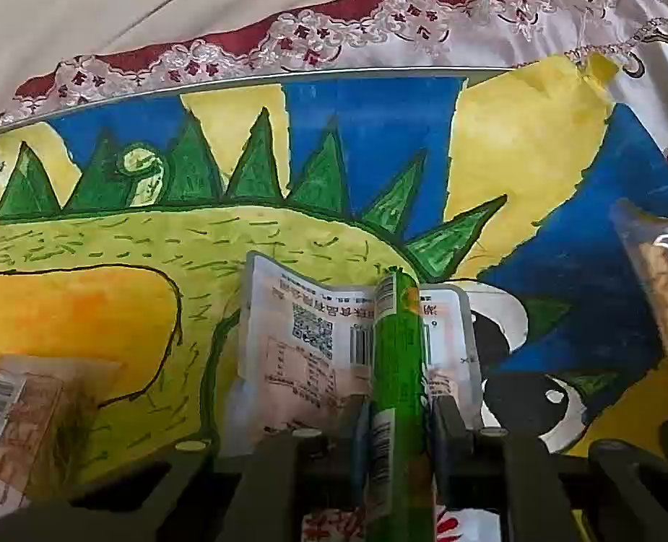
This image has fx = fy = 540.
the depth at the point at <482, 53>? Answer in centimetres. 29.3
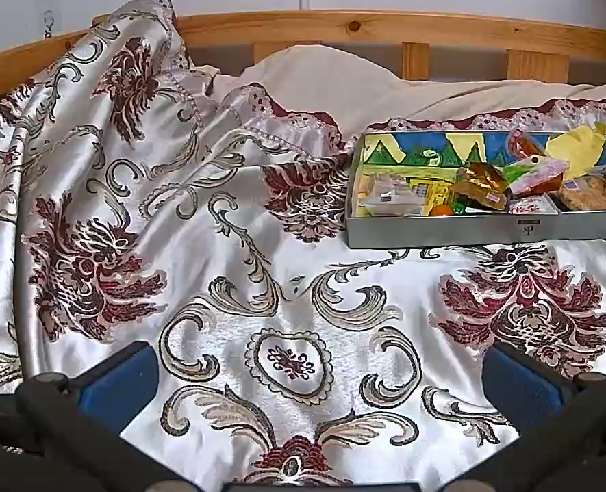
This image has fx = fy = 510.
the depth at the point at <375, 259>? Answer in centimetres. 49.1
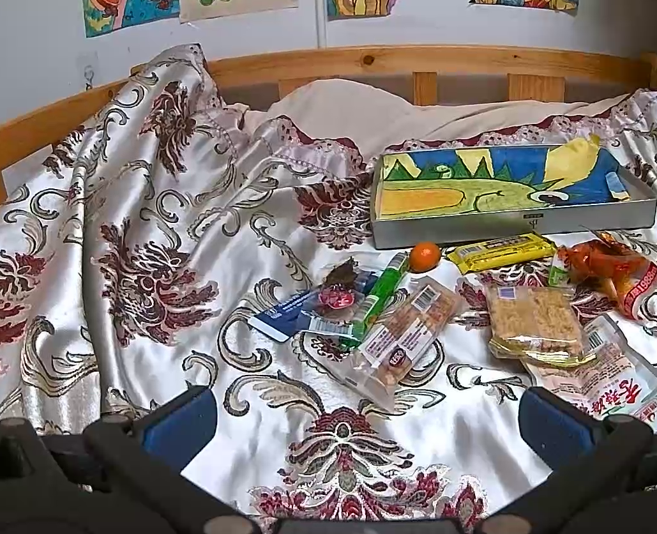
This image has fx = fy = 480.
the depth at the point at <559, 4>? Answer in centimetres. 78.5
